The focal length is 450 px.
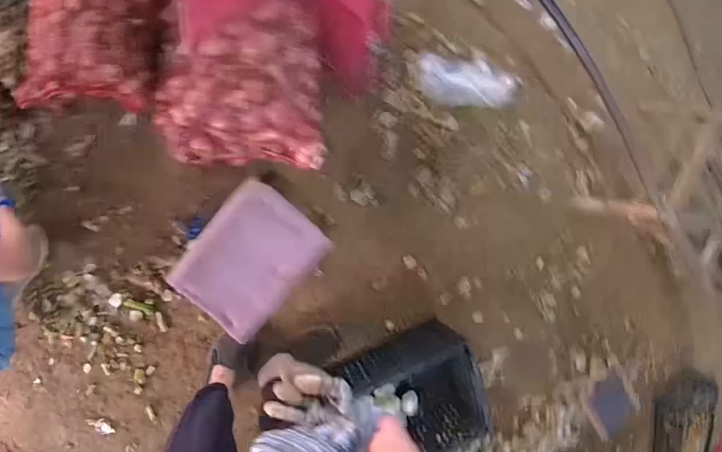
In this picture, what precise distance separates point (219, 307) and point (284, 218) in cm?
24.2

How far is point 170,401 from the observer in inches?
43.84

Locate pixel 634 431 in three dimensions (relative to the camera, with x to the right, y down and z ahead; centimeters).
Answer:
(130.8, 82.5, 161.5)

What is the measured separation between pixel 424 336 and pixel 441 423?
0.313 m

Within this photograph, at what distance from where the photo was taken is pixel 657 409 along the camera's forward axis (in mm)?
1597

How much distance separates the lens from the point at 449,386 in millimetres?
1186

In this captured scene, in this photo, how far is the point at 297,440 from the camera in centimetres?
36.2

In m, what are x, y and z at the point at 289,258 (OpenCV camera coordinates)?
(-0.157, 0.071, 0.970)

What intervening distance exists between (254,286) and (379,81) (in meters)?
0.647

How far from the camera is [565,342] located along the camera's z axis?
1437 millimetres

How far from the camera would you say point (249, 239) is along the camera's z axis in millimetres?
936

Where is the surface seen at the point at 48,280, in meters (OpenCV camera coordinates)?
(-0.839, 0.119, 0.996)

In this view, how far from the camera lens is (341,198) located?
1.207 m

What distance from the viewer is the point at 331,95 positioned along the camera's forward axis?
115.8 centimetres

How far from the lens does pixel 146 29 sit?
0.887m
